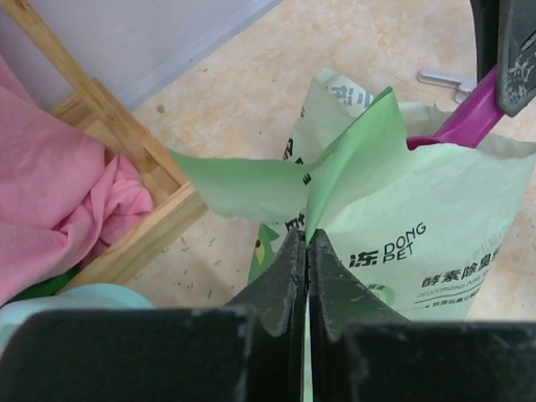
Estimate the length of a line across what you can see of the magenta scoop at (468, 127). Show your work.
Actual size ~ 2.4 cm
Edges: (454, 111), (480, 142)
Size in the image = sqrt((480 - 454)**2 + (142 - 111)**2) = 40 px
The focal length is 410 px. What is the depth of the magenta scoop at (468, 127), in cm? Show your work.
Distance from the camera = focal length * actual size / size in the image = 410 * 2.4 / 40 = 24.6 cm
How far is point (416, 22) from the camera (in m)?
0.60
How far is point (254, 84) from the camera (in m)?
0.58
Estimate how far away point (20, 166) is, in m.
0.39
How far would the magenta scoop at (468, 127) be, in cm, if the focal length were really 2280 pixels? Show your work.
Distance from the camera = focal length * actual size / size in the image = 2280 * 2.4 / 40 = 136.8 cm
